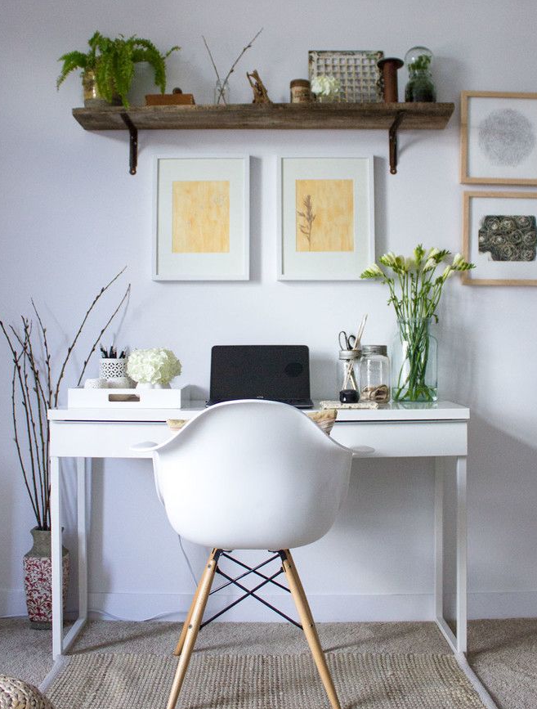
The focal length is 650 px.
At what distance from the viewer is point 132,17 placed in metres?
2.40

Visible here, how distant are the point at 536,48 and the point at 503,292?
911 millimetres

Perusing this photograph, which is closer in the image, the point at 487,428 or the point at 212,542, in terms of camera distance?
the point at 212,542

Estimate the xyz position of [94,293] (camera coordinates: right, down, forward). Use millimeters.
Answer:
(-648, -228, 2403)

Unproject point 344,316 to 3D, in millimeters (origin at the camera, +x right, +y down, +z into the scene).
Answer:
(281, -142, 2396)

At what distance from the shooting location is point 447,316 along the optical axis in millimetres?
2400

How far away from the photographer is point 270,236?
241 centimetres

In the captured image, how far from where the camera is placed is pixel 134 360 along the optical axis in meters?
2.08

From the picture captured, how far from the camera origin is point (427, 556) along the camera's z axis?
2394 mm

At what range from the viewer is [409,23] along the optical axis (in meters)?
2.41

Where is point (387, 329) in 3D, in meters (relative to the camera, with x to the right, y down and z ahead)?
(0.44, -0.09, 2.40)

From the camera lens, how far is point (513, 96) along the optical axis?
2.39 m

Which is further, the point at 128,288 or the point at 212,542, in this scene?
the point at 128,288

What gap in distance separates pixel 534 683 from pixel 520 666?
0.34ft

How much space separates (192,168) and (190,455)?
4.09ft

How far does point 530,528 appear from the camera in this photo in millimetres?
2417

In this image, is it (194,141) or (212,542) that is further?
(194,141)

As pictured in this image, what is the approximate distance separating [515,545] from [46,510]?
5.67 ft

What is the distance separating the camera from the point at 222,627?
230cm

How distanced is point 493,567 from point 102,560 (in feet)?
4.78

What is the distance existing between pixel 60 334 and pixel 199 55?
1154 millimetres
